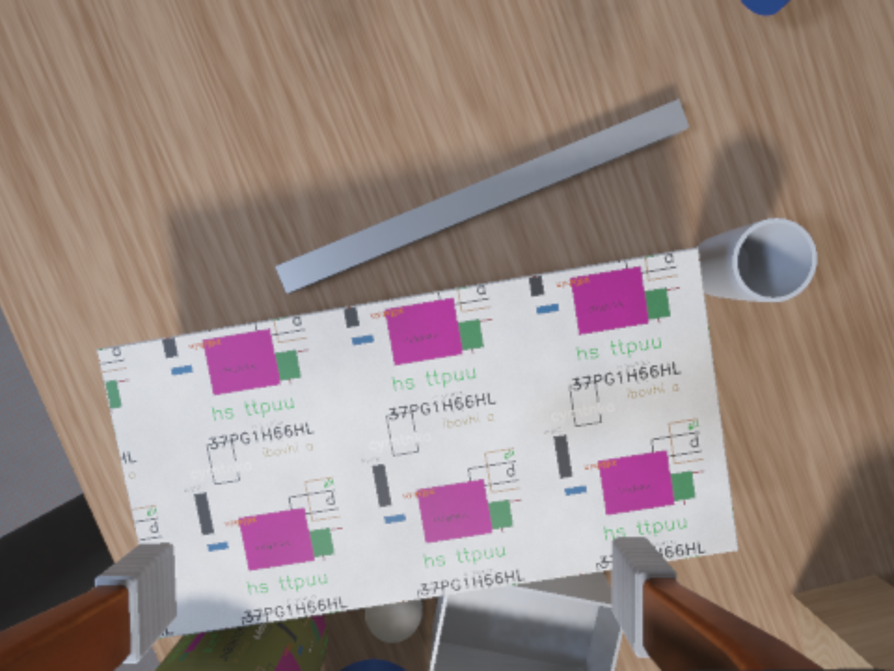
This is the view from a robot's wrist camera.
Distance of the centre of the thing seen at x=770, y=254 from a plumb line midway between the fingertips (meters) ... 0.176
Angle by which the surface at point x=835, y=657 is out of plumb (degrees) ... 0
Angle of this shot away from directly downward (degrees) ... 4
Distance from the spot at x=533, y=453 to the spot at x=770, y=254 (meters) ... 0.162
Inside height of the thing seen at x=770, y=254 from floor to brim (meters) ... 0.050
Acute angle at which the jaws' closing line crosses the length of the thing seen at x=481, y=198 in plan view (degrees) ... 21
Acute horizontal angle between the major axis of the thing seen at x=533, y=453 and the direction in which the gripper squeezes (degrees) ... 9
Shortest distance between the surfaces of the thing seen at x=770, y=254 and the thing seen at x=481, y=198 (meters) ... 0.057
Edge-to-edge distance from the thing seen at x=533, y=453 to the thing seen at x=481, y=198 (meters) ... 0.013
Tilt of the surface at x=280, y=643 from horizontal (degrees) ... 90
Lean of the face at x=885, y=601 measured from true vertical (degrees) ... 0
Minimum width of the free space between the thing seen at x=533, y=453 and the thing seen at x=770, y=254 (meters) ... 0.023
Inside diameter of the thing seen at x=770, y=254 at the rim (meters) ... 0.034
